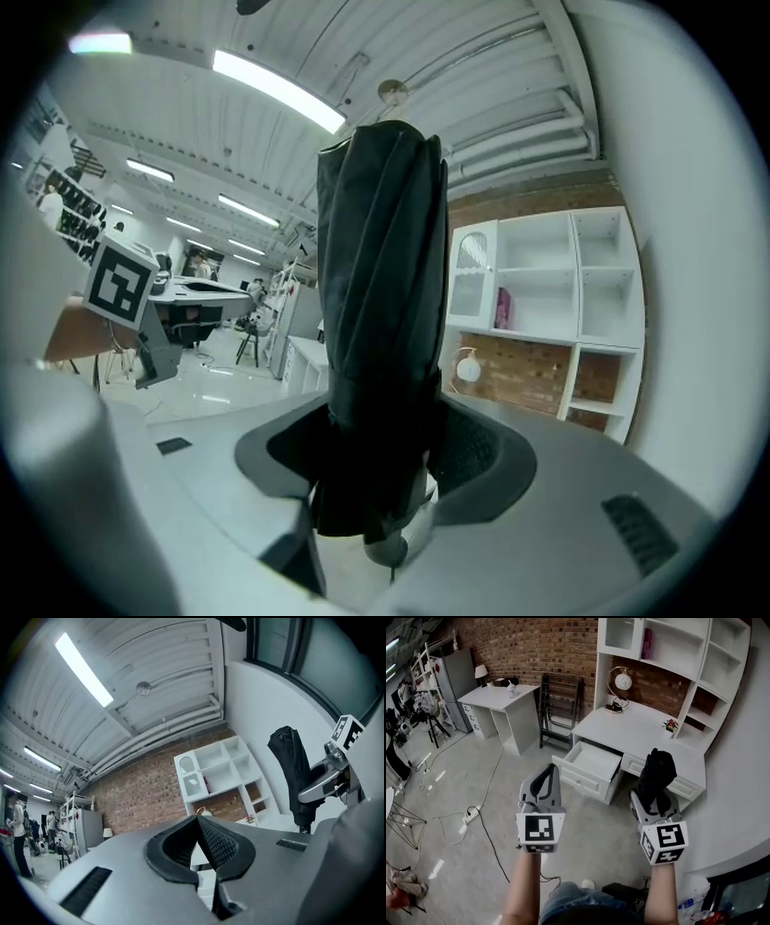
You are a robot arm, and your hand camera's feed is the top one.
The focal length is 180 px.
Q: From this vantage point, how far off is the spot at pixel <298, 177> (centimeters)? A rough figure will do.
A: The camera is separated from the spot at pixel <298, 177> by 202 cm.
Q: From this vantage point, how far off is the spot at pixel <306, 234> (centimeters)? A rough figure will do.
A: The camera is separated from the spot at pixel <306, 234> by 320 cm.
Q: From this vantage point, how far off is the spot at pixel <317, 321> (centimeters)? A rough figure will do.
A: The camera is separated from the spot at pixel <317, 321> by 260 cm.
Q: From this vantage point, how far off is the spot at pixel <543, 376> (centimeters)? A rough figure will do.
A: The camera is separated from the spot at pixel <543, 376> by 77 cm.
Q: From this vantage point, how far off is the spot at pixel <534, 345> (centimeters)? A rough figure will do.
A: The camera is separated from the spot at pixel <534, 345> by 86 cm.
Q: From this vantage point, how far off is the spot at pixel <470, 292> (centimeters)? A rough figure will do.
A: The camera is separated from the spot at pixel <470, 292> by 94 cm.
